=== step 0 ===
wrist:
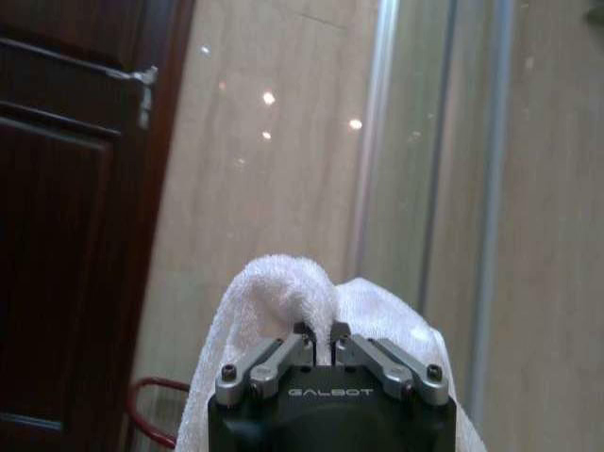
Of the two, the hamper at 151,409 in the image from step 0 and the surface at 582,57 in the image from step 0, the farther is the surface at 582,57 in the image from step 0.
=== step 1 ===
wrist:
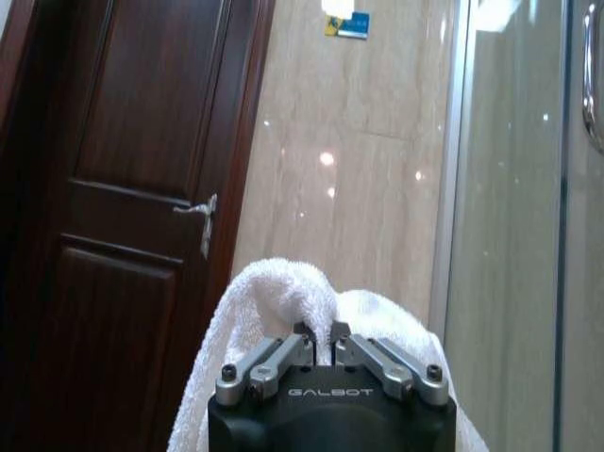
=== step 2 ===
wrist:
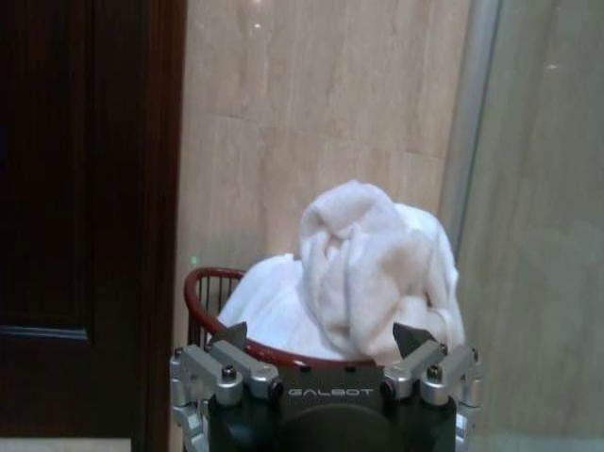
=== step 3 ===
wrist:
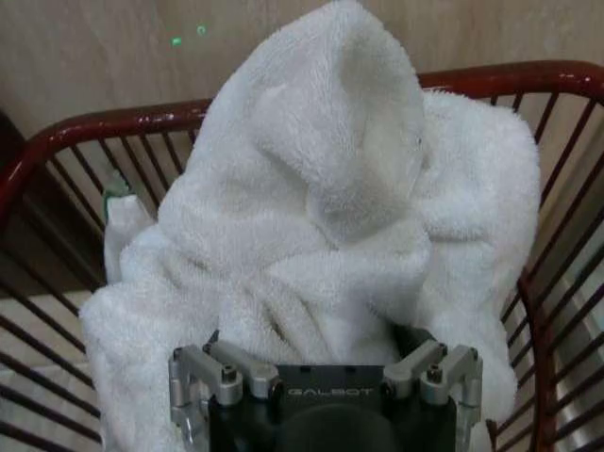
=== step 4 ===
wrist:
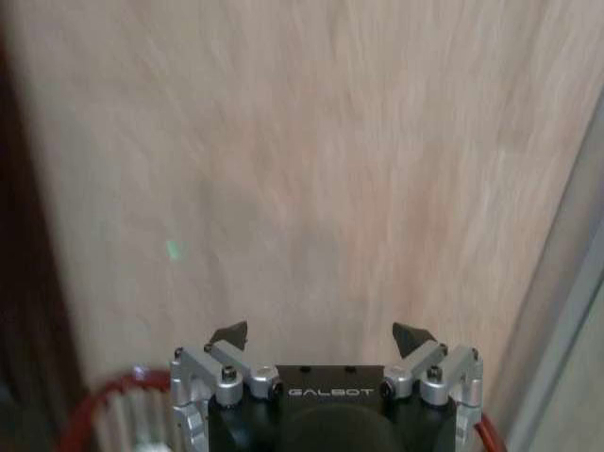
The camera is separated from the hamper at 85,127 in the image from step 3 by twenty-two centimetres.
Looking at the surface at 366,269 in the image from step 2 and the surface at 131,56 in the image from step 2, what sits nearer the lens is the surface at 366,269 in the image from step 2.
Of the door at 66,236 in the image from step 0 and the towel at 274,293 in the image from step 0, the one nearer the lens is the towel.
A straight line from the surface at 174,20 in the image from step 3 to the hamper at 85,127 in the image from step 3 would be nine centimetres long.
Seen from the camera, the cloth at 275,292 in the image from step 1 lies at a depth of twenty-one centimetres.
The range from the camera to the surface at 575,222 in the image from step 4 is thirty-one centimetres.
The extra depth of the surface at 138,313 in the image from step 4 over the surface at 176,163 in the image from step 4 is five centimetres.
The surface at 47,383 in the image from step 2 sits sixty-five centimetres from the camera.
